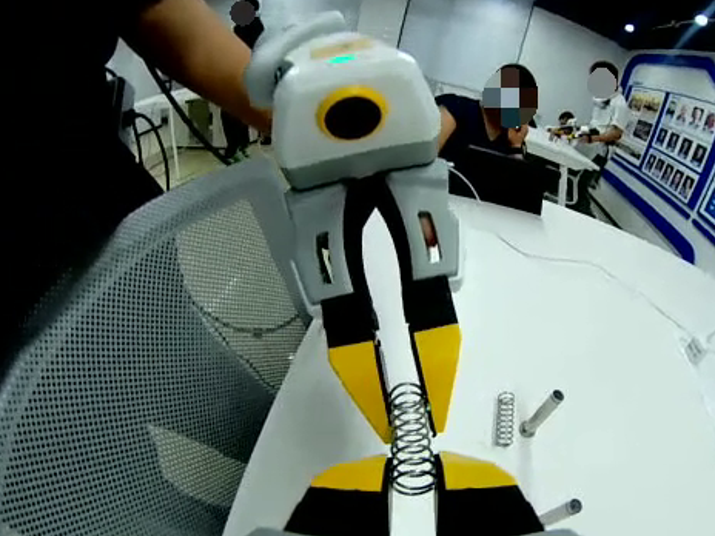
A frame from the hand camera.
Q: i need the depth for the point at <386, 59>
1. 31.4cm
2. 10.4cm
3. 18.0cm
A: 2
Q: what's the gap in depth from the point at <370, 145> to the point at <418, 40>
1. 354.9cm
2. 507.8cm
A: 1
Q: Depth reading at the point at <601, 456>?
1. 20.0cm
2. 43.4cm
3. 9.2cm
4. 94.3cm
A: 1
Q: Of the two, the point at <512, 56> and the point at <381, 412>, which is closest to the camera?
1. the point at <512, 56>
2. the point at <381, 412>
A: 2
Q: The point at <188, 284> is how far from the camera?
1. 24.7cm
2. 17.0cm
A: 1
